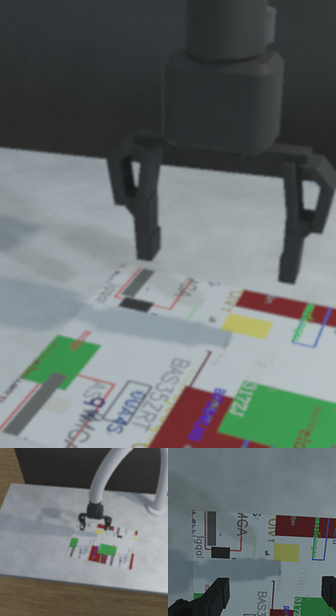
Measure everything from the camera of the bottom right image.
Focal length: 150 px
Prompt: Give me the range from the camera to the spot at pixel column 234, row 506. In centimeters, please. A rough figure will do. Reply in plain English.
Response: In this image, the depth of the spot at pixel column 234, row 506 is roughly 19 cm.

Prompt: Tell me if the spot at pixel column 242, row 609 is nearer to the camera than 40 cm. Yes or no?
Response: yes

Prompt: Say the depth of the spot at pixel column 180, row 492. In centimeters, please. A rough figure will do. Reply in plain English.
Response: The camera sees the spot at pixel column 180, row 492 at a depth of 19 cm.

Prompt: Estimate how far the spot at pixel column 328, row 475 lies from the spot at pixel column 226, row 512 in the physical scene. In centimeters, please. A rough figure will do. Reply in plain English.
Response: The distance from the spot at pixel column 226, row 512 to the spot at pixel column 328, row 475 is 13 cm.

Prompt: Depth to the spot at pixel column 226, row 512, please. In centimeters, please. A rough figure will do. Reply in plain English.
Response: Measured from the camera, the spot at pixel column 226, row 512 is 19 cm away.

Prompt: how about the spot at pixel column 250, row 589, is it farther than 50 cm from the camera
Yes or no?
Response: no

